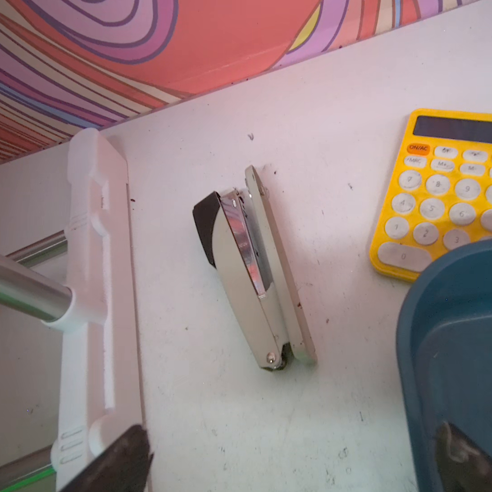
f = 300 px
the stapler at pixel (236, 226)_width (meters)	0.050
